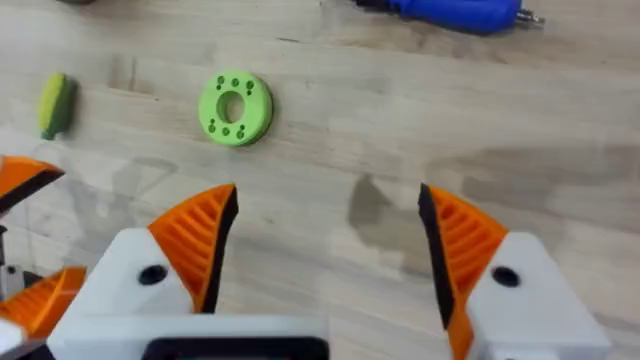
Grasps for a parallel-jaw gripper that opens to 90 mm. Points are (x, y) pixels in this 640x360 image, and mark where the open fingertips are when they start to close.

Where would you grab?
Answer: [[239, 108], [251, 66]]

